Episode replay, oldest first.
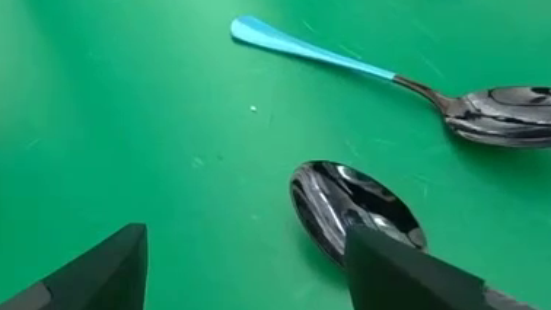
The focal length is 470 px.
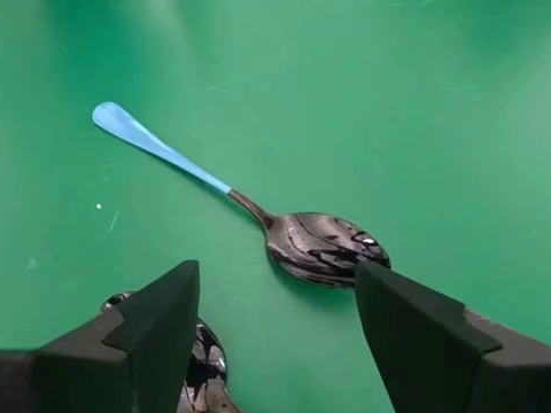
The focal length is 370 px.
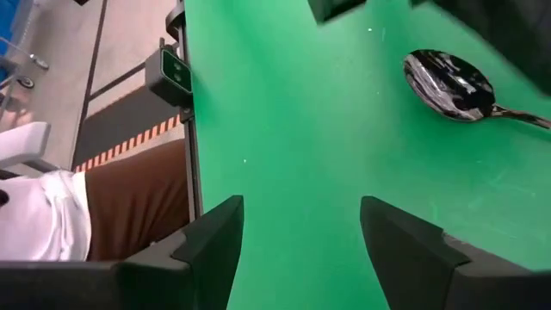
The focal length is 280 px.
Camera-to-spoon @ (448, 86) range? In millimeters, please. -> Around 180 mm.
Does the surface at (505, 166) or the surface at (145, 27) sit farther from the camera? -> The surface at (145, 27).
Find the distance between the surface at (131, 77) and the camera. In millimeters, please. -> Around 1964 mm.
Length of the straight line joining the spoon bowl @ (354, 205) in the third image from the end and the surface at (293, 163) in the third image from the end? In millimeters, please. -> Around 53 mm.
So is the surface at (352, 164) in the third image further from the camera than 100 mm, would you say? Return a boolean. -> True
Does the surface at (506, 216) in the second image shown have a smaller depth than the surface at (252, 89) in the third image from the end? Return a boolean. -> True
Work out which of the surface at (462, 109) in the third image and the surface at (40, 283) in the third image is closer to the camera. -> The surface at (40, 283) in the third image.
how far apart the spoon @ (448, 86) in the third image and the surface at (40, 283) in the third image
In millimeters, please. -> Around 212 mm.
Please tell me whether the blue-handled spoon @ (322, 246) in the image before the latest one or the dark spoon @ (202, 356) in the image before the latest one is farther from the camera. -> The blue-handled spoon.
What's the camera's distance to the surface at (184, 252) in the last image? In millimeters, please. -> Around 61 mm.
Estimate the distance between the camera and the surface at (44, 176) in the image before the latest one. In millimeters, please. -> Around 211 mm.
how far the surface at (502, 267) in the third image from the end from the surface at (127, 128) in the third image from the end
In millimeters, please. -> Around 197 mm.
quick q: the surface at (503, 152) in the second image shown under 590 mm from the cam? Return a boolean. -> True
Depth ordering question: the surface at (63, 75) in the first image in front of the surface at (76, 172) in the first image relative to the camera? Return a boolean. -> False
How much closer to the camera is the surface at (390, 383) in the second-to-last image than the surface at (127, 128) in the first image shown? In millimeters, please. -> 180 mm.
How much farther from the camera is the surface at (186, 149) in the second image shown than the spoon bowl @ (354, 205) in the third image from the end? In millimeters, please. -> 31 mm.
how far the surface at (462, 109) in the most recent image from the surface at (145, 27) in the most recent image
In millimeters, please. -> Around 2475 mm.
